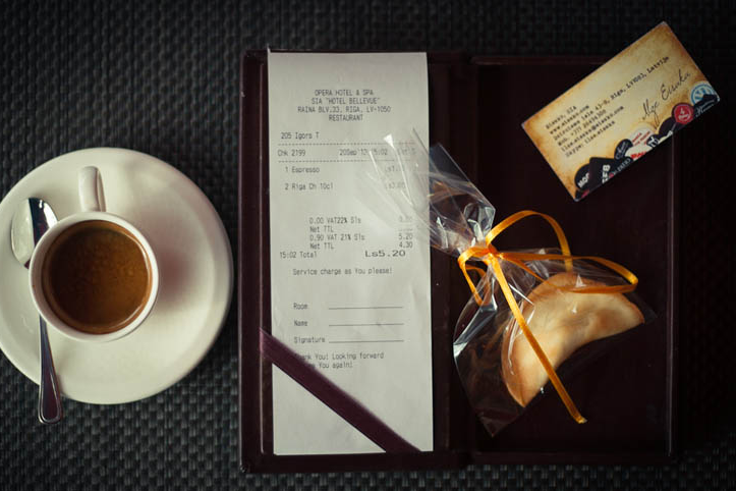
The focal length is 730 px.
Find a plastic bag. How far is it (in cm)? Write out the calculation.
Pixel: (508, 288)
Endpoints: (390, 135), (583, 421)
Apparent size = sqrt((583 - 390)**2 + (421 - 135)**2) = 345 px
True size ~ 16.9 cm
Distance = focal length * true size / apparent size = 730 * 16.9 / 345 = 35.8 cm
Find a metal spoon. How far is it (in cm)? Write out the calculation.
Pixel: (23, 249)
Endpoints: (27, 200), (52, 422)
Apparent size = sqrt((52 - 27)**2 + (422 - 200)**2) = 223 px
True size ~ 11.5 cm
Distance = focal length * true size / apparent size = 730 * 11.5 / 223 = 37.6 cm
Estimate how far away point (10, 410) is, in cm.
41.6
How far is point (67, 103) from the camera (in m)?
0.419
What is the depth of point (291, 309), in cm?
36.1
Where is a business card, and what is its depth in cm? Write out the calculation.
Pixel: (621, 112)
Endpoints: (550, 163), (692, 59)
Apparent size = sqrt((692 - 550)**2 + (163 - 59)**2) = 176 px
True size ~ 8.8 cm
Distance = focal length * true size / apparent size = 730 * 8.8 / 176 = 36.5 cm
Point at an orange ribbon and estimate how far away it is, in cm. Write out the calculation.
Pixel: (527, 257)
Endpoints: (501, 222), (584, 422)
Apparent size = sqrt((584 - 501)**2 + (422 - 222)**2) = 217 px
True size ~ 10.5 cm
Distance = focal length * true size / apparent size = 730 * 10.5 / 217 = 35.3 cm
